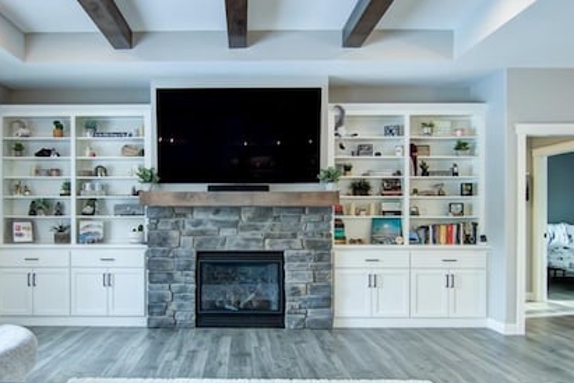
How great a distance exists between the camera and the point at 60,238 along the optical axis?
4746 mm

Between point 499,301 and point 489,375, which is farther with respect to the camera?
point 499,301

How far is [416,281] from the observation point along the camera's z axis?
483 centimetres

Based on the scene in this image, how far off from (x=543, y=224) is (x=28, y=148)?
267 inches

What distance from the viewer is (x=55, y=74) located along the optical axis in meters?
4.39

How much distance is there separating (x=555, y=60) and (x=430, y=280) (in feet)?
7.90

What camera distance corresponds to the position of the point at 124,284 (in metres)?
4.51

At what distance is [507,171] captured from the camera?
4.72 metres

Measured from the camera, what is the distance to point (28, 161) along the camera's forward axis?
189 inches

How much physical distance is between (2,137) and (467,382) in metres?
5.05

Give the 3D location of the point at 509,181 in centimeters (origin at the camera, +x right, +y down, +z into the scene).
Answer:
(220, -9, 471)

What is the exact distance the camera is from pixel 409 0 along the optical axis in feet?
12.3

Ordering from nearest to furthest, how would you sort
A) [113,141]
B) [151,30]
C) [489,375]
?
[489,375] < [151,30] < [113,141]

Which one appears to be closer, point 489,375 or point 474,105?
point 489,375

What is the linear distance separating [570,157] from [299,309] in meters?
6.62

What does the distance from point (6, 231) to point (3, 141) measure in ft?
3.30

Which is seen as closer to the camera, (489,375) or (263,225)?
(489,375)

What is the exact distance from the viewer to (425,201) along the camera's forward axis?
17.5 feet

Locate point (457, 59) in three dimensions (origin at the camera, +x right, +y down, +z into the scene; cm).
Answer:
(156, -122, 439)

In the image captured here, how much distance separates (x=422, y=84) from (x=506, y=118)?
0.96 m

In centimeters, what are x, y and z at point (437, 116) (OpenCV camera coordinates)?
(169, -83, 530)

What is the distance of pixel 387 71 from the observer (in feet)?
15.5

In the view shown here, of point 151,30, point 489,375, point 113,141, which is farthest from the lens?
point 113,141
